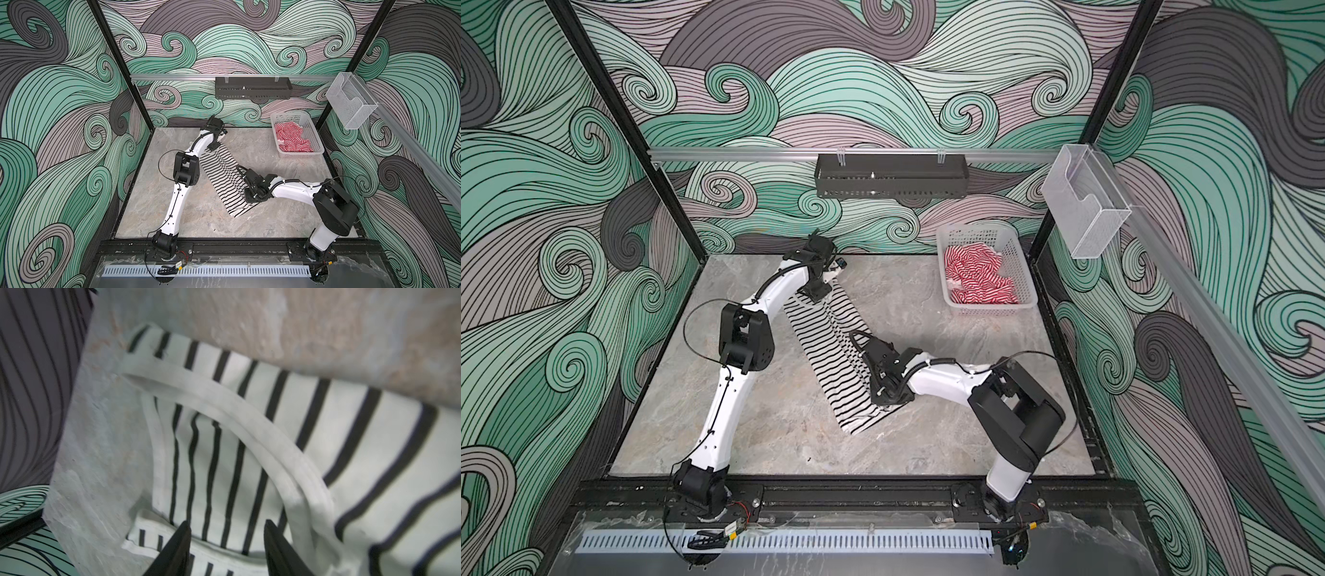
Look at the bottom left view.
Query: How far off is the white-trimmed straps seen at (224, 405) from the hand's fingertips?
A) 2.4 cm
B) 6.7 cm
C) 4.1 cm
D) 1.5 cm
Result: B) 6.7 cm
